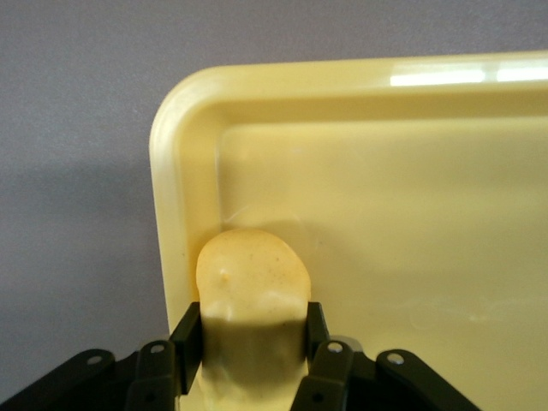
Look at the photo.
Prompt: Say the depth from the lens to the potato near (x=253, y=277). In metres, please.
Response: around 0.142 m

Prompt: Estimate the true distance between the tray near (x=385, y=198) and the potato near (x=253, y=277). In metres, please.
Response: around 0.089 m

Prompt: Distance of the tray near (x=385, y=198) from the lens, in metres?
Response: around 0.183 m

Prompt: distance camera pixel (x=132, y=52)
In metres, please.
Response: around 0.181 m

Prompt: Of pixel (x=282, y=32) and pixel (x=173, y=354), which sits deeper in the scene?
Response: pixel (x=282, y=32)

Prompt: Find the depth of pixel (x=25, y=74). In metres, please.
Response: around 0.191 m

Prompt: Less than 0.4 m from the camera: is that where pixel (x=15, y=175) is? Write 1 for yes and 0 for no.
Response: 1

